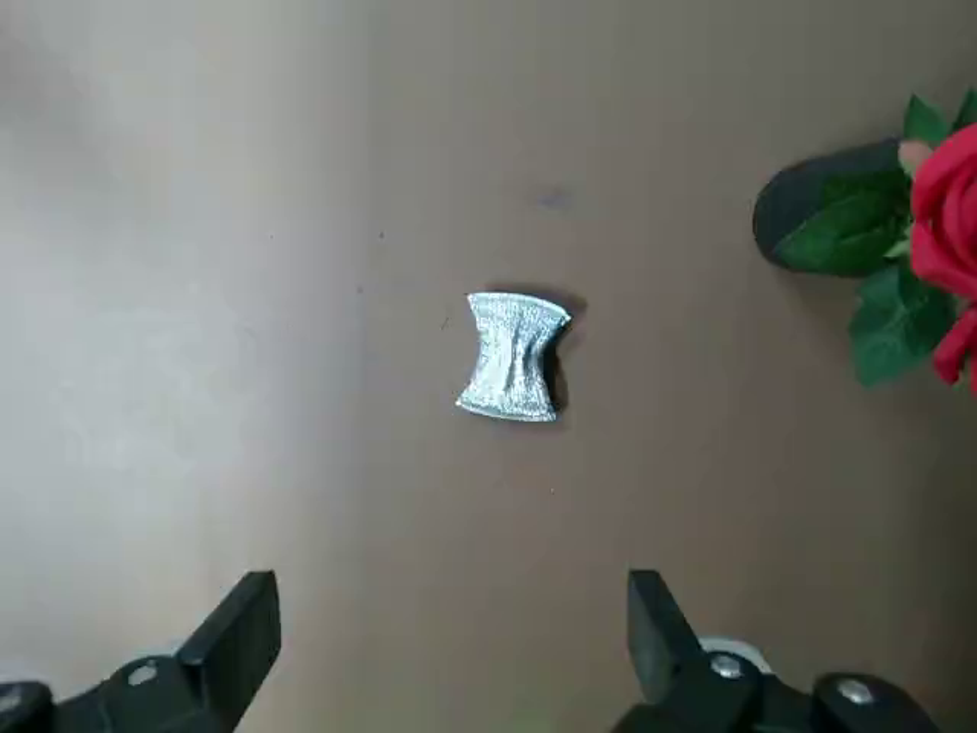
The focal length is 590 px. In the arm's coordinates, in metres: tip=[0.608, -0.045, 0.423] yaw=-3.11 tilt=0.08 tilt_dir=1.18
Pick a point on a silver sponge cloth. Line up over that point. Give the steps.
Silver sponge cloth: pixel (516, 324)
Spot straight below the gripper: (496, 346)
Error right in the image ≈ 0.018 m
Error up in the image ≈ 0.020 m
Image right, in the arm's axes = (cos(yaw), sin(yaw)) = (cos(-3.11), sin(-3.11)) = (-1.000, -0.032)
Image up, in the arm's axes = (-sin(yaw), cos(yaw)) = (0.032, -1.000)
Move = error right * image right + error up * image up = 0.018 * (-1.000, -0.032) + 0.020 * (0.032, -1.000) = (-0.017, -0.021) m
New position = tip + move = (0.608, -0.045) + (-0.017, -0.021) = (0.591, -0.066) m
Length of the move = sqrt((-0.017)^2 + (-0.021)^2) = 0.027 m
Lined up already (within 0.02 m)? 0.027 >= 0.02, so no
